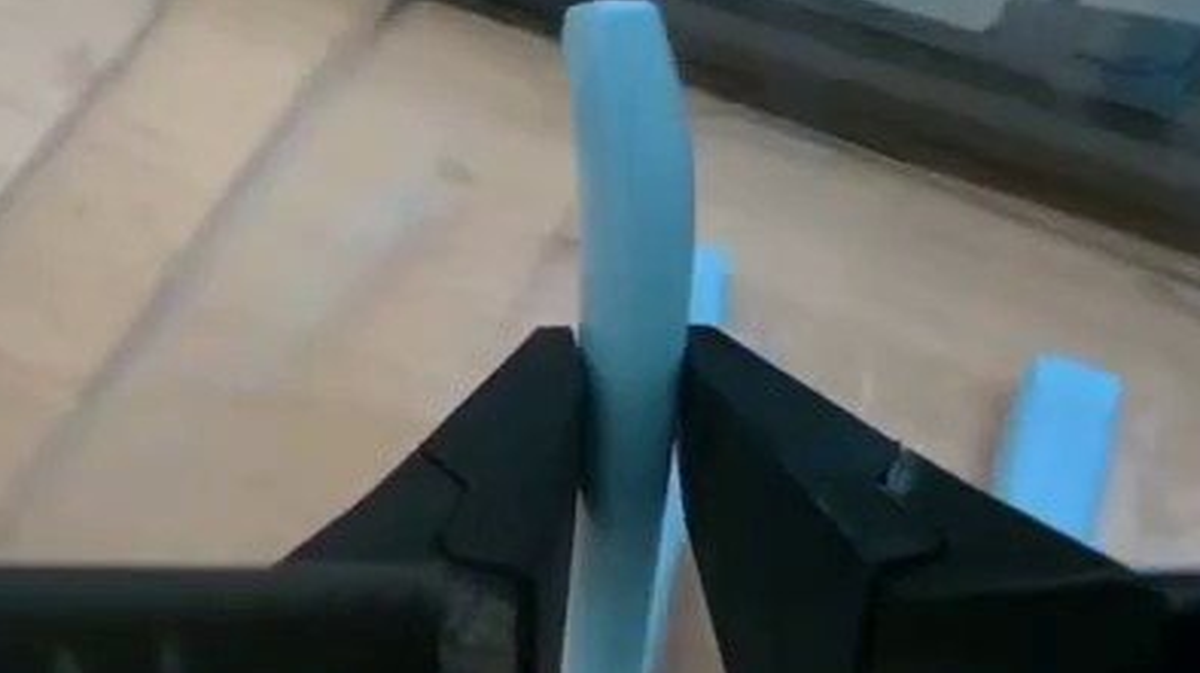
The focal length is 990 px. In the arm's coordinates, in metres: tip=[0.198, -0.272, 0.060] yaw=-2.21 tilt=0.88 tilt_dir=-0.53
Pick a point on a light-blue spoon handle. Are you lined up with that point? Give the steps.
Light-blue spoon handle: at (619, 220)
Spot straight below the gripper: (619, 360)
Error right in the picture ≈ 0.001 m
Error up in the picture ≈ 0.005 m
Picture right, in the arm's axes = (cos(yaw), sin(yaw)) = (cos(-2.21), sin(-2.21)) = (-0.597, -0.803)
Picture up, in the arm's axes = (-sin(yaw), cos(yaw)) = (0.803, -0.597)
Move = error right * picture right + error up * picture up = 0.001 * (-0.597, -0.803) + 0.005 * (0.803, -0.597) = (0.003, -0.004) m
Target = tip + move = (0.198, -0.272) + (0.003, -0.004) = (0.201, -0.276) m
Length of the move = sqrt(0.003^2 + (-0.004)^2) = 0.005 m
Lined up (within 0.02 m)? 0.005 < 0.02, so yes
